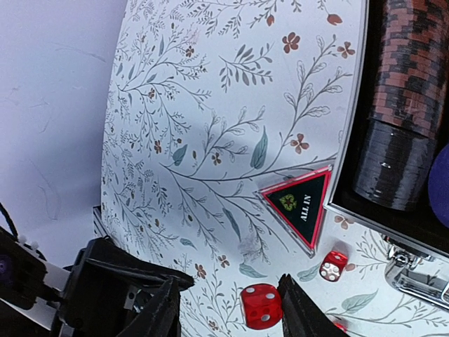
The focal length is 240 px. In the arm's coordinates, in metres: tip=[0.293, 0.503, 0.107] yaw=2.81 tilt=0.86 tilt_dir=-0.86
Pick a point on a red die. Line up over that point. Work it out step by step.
Red die: at (261, 298)
Spot straight below the gripper: (317, 235)
Gap right in the image ≈ 0.013 m (as if seen from straight overhead; perspective puts the point's pixel left of the landing spot)
Gap up in the image ≈ -0.002 m
Image right, in the arm's axes = (cos(yaw), sin(yaw)) = (cos(2.81), sin(2.81)) = (-0.946, 0.326)
Image up, in the arm's axes = (-sin(yaw), cos(yaw)) = (-0.326, -0.946)
Move = gap right × image right + gap up × image up = 0.013 × (-0.946, 0.326) + (-0.002) × (-0.326, -0.946) = (-0.012, 0.006) m
New position = tip + move = (0.293, 0.503) + (-0.012, 0.006) = (0.281, 0.509) m
Length of the move = √((-0.012)² + 0.006²) = 0.013 m
Already lined up (within 0.02 m)? 0.013 < 0.02, so yes
